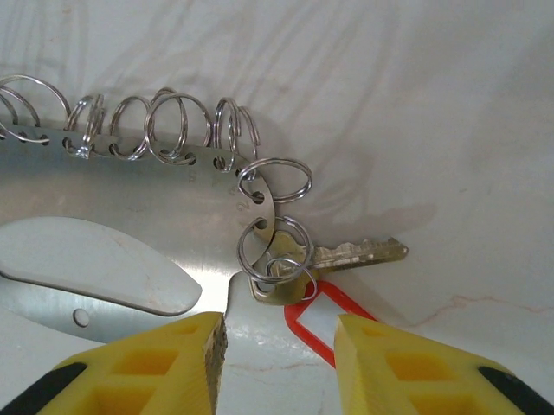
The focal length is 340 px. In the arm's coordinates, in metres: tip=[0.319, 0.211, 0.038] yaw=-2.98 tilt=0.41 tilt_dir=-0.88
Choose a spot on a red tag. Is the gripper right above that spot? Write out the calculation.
Red tag: pixel (310, 319)
Spot straight below the gripper: (294, 298)
Error right in the picture ≈ 0.006 m
Error up in the picture ≈ -0.008 m
Picture right, in the arm's axes = (cos(yaw), sin(yaw)) = (cos(-2.98), sin(-2.98)) = (-0.987, -0.161)
Picture up, in the arm's axes = (-sin(yaw), cos(yaw)) = (0.161, -0.987)
Move = error right × picture right + error up × picture up = 0.006 × (-0.987, -0.161) + (-0.008) × (0.161, -0.987) = (-0.007, 0.007) m
Goal = tip + move = (0.319, 0.211) + (-0.007, 0.007) = (0.312, 0.218) m
Length of the move = √((-0.007)² + 0.007²) = 0.010 m
Lined up (within 0.02 m)? 0.010 < 0.02, so yes
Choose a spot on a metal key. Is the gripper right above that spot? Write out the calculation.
Metal key: pixel (374, 251)
Spot straight below the gripper: (294, 298)
Error right in the picture ≈ 0.026 m
Error up in the picture ≈ 0.017 m
Picture right, in the arm's axes = (cos(yaw), sin(yaw)) = (cos(-2.98), sin(-2.98)) = (-0.987, -0.161)
Picture up, in the arm's axes = (-sin(yaw), cos(yaw)) = (0.161, -0.987)
Move = error right × picture right + error up × picture up = 0.026 × (-0.987, -0.161) + 0.017 × (0.161, -0.987) = (-0.023, -0.021) m
Goal = tip + move = (0.319, 0.211) + (-0.023, -0.021) = (0.296, 0.190) m
Length of the move = √((-0.023)² + (-0.021)²) = 0.031 m
Lined up (within 0.02 m)? 0.031 ≥ 0.02, so no
